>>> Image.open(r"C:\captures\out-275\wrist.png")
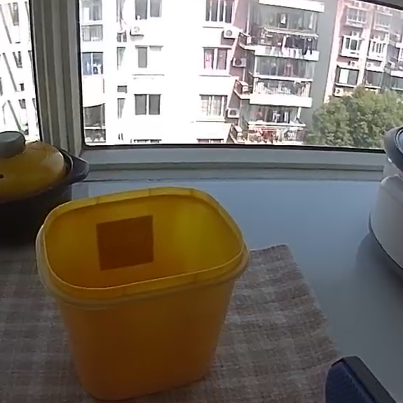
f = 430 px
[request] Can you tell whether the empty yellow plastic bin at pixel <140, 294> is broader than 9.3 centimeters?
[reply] Yes.
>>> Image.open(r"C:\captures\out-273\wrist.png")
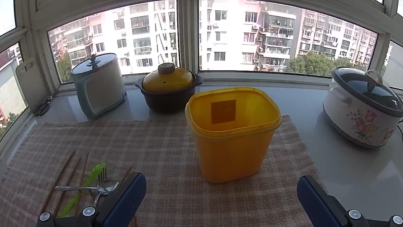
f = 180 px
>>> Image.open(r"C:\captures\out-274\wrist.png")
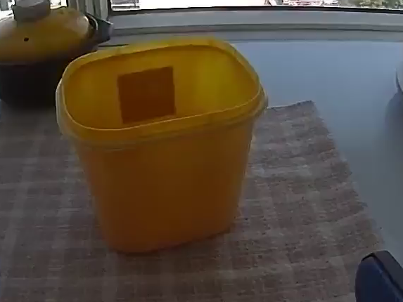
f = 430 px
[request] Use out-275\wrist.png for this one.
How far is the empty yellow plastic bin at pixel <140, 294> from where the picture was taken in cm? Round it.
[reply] 26 centimeters.
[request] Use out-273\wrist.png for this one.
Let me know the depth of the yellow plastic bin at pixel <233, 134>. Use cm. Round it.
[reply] 24 centimeters.
